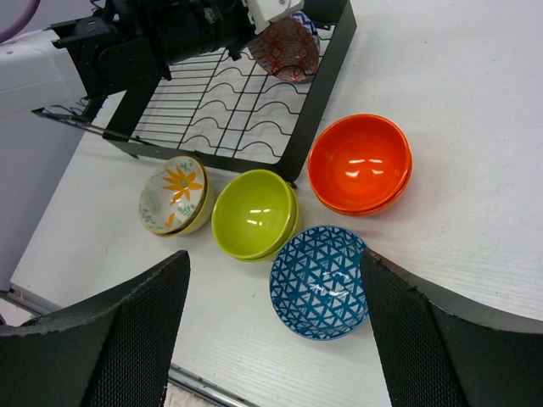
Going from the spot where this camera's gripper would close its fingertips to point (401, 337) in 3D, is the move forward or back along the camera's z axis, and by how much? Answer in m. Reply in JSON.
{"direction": "back", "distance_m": 0.050}

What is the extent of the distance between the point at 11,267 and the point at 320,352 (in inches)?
29.03

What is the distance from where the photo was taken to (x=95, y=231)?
0.627 m

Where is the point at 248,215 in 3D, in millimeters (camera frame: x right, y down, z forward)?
(-40, 9, 440)

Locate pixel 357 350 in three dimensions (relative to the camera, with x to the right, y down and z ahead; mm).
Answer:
(84, 151, 352)

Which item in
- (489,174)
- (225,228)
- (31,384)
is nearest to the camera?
(31,384)

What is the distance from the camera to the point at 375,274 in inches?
4.91

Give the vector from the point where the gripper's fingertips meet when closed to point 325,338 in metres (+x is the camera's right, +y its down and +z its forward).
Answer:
(0.046, 0.106, 0.167)

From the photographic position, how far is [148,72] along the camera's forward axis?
34.6 cm

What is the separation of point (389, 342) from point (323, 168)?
11.70 inches

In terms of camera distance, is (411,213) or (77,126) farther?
(77,126)

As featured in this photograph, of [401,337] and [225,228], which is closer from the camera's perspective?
[401,337]

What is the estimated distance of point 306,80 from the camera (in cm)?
50.0

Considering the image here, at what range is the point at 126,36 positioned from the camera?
1.061 ft

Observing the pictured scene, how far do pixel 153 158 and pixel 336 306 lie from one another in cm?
44.9

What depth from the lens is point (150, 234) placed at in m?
0.557

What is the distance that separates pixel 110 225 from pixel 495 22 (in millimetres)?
675

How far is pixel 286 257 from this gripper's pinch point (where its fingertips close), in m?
0.229

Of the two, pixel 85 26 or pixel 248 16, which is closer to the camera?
pixel 85 26

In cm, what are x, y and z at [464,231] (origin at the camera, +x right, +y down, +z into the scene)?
(19.7, 2.4, 35.0)

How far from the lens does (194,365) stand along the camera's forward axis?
1.410 ft

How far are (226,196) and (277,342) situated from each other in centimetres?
18.9

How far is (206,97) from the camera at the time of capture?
1.976ft

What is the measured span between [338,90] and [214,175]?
0.768 feet

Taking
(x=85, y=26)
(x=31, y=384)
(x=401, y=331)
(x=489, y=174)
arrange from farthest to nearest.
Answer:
(x=489, y=174) → (x=85, y=26) → (x=401, y=331) → (x=31, y=384)

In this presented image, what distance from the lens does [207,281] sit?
47.0 centimetres

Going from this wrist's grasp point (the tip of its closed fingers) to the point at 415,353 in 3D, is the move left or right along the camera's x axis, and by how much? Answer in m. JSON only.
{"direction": "right", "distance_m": 0.038}
